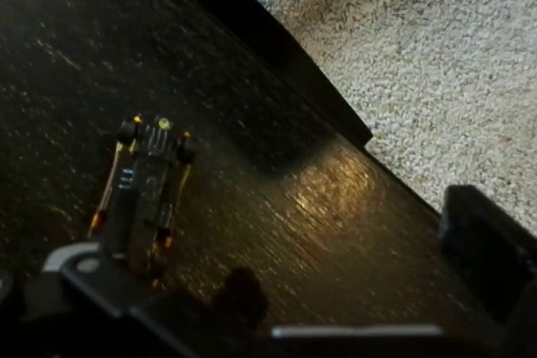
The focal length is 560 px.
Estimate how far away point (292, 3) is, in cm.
73.8
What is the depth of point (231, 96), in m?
0.24
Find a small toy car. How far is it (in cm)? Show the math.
Location: (158, 173)
Opposite edges: (106, 185), (176, 203)
Span in pixels = sqrt((176 - 106)^2 + (203 - 185)^2) = 72 px
Real span ≈ 2.9 cm
Distance from the camera = focal length * real span / span in pixels = 560 * 2.9 / 72 = 22.6 cm
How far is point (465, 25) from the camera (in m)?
0.77
